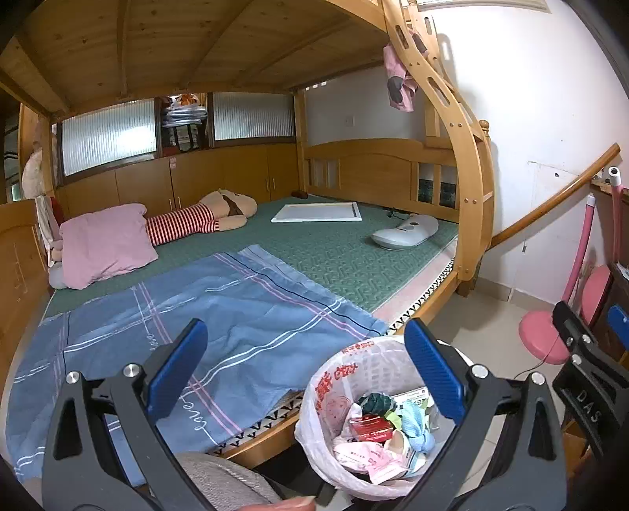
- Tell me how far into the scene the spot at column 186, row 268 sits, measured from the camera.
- 849 mm
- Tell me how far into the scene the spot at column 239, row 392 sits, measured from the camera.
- 359 mm
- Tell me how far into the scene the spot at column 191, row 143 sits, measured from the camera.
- 1534 mm
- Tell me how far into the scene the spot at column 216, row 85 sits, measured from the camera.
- 1310 mm
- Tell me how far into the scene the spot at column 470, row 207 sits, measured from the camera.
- 669 mm
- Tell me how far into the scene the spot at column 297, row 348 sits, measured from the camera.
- 467 mm
